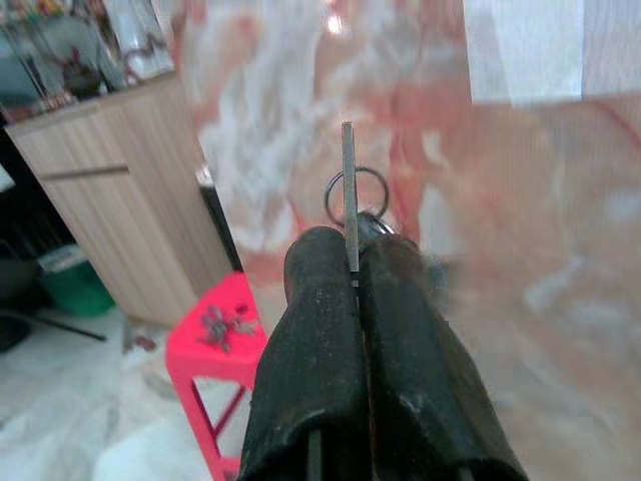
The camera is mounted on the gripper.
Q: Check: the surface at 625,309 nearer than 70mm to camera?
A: no
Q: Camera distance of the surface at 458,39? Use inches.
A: 6.0in
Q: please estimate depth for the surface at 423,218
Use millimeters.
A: 197mm
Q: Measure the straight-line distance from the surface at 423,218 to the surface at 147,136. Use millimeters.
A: 1090mm
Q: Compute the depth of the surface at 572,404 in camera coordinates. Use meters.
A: 0.204m
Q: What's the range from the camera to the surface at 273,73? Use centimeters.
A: 20.0cm
